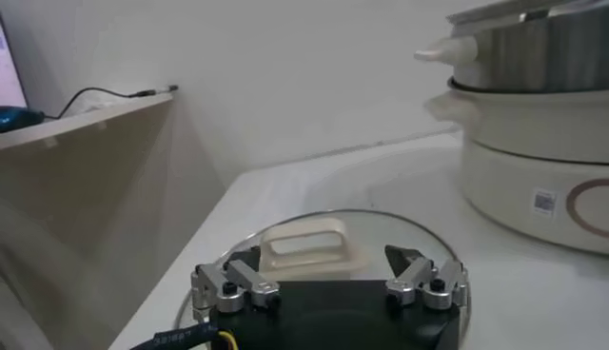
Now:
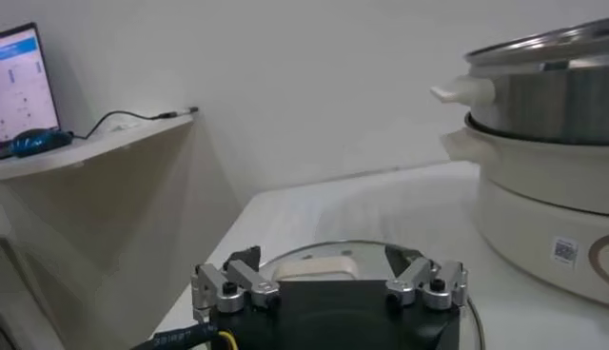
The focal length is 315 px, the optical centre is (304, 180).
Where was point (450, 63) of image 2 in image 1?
[432, 35]
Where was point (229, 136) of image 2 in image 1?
[211, 114]
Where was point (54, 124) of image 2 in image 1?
[22, 104]
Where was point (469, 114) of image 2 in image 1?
[452, 78]
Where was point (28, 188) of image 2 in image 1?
out of view
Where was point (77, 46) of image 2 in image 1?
[42, 20]
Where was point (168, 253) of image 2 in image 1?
[152, 237]
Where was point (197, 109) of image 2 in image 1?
[177, 88]
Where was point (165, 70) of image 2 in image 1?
[140, 46]
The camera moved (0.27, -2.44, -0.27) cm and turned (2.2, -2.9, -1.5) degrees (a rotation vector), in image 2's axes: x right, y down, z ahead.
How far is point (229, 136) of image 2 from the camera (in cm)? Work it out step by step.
Match in image 1: (211, 114)
Lens distortion: small
Corrected for the turn = (211, 114) rotated by (-2.2, 2.9, 1.5) degrees = (230, 125)
Shift in y = 125 - 136 = -11 px
Pixels from centre = 125 - 180 = -55 px
Depth = (focal length * move down - pixels from centre * move ahead) / shift = (315 * (-2.44) - (-55) * (-0.27)) / (-11) = (-768.6 - 14.85) / (-11) = -783.45 / (-11) = 71.2 cm
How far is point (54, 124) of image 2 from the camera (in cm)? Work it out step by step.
Match in image 1: (22, 104)
Lens distortion: small
Corrected for the turn = (22, 104) rotated by (-2.2, 2.9, 1.5) degrees = (54, 113)
Shift in y = 113 - 124 = -11 px
Pixels from centre = 113 - 180 = -67 px
Depth = (focal length * move down - pixels from centre * move ahead) / shift = (315 * (-2.44) - (-67) * (-0.27)) / (-11) = (-768.6 - 18.09) / (-11) = -786.69 / (-11) = 71.5 cm
